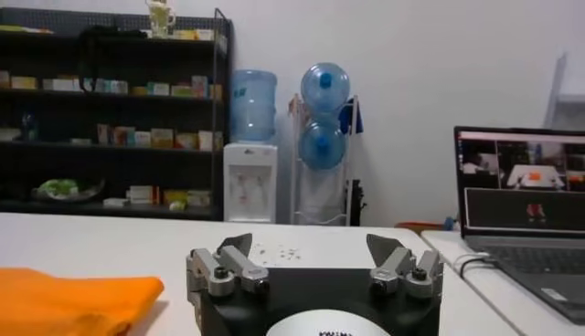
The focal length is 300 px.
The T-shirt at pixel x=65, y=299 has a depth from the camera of 0.36 m.
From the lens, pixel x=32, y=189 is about 1.87 m away.
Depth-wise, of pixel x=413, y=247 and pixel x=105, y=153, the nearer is pixel x=413, y=247.
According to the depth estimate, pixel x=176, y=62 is 1.95 m from the camera.
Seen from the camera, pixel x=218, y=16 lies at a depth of 1.91 m.
